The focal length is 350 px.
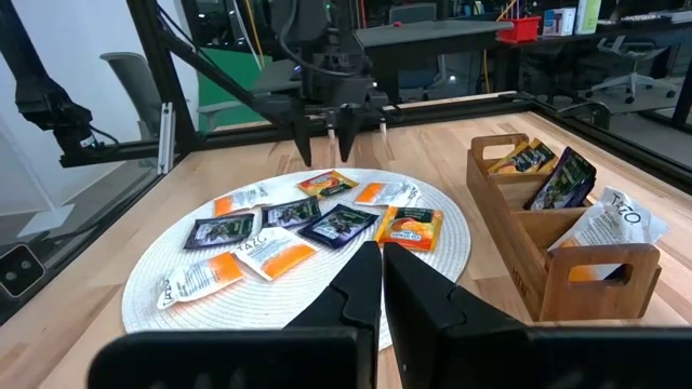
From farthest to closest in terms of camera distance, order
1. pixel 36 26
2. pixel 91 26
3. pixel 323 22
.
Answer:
pixel 91 26
pixel 36 26
pixel 323 22

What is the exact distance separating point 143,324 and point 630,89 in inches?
158.31

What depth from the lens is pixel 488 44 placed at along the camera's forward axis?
3.591 ft

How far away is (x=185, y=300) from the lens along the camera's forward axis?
33.3 centimetres

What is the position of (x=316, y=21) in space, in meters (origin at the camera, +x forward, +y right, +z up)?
(0.367, -0.035, 0.185)

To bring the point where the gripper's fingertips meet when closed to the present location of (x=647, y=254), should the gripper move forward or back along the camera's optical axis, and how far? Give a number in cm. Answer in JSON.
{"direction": "forward", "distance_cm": 12.3}

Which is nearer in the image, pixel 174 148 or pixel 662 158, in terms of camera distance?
pixel 662 158

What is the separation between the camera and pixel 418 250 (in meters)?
0.36

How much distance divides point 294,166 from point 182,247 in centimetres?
24.7

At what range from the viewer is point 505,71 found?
2.90 meters

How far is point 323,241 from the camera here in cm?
38.9

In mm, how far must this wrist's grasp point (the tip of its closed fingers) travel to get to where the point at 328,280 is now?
237

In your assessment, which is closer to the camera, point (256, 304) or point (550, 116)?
point (256, 304)

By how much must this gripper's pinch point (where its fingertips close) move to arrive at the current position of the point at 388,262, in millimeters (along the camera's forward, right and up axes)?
(-19, 0, 2)

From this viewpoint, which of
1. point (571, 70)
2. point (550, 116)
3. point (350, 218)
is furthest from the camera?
point (571, 70)

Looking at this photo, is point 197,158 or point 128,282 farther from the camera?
point 197,158

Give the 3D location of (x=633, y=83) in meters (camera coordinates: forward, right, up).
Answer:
(3.091, 2.530, 1.014)

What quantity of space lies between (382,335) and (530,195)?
0.782 feet

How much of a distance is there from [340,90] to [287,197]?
0.565 feet

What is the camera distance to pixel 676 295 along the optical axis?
27.3 centimetres

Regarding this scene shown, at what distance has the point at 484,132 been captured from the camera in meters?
0.65

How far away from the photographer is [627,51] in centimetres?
310.6

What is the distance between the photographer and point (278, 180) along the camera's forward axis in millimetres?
560

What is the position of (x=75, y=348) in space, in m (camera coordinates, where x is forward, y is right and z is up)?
(0.298, -0.236, -0.130)

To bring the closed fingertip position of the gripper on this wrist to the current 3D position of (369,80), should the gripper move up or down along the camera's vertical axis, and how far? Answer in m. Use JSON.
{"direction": "up", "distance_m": 0.161}

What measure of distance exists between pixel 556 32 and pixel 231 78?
2.69 m

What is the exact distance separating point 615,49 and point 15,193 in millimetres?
4892
